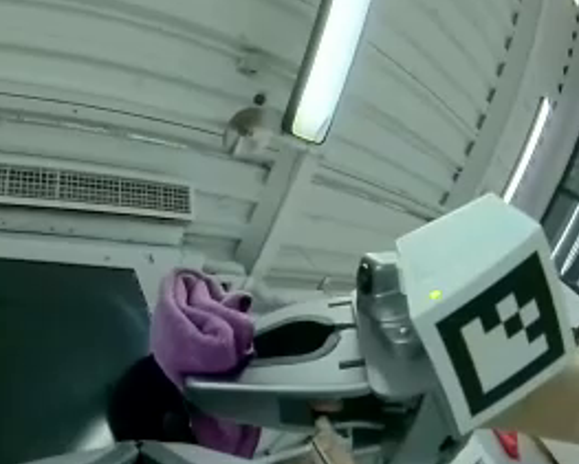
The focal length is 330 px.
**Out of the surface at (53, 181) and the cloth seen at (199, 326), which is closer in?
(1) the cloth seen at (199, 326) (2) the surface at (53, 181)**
1

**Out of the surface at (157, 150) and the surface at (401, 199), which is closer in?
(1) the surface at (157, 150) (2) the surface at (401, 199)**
1

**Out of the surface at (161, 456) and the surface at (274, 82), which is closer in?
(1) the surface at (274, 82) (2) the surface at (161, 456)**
2

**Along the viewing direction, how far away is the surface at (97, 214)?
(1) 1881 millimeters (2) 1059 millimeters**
2

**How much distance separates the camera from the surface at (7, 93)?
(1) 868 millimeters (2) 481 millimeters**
1

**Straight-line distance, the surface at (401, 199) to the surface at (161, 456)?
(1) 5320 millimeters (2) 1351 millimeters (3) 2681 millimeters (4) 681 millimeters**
3

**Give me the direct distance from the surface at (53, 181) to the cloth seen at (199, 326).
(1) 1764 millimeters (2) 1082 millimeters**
2

